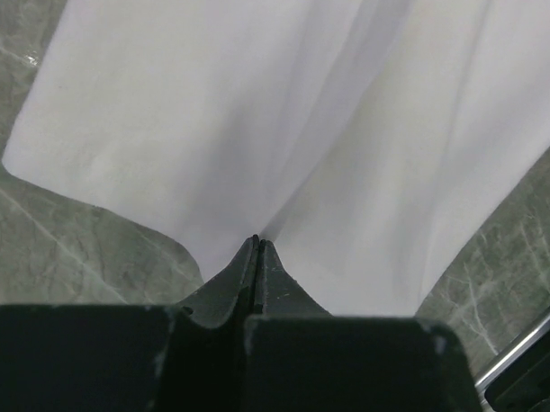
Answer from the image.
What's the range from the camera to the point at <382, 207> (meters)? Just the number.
0.181
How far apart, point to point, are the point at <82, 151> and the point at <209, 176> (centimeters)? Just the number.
5.8
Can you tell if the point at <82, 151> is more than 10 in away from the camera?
no
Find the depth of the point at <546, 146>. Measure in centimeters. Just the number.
17.8
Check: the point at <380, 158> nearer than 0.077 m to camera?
no
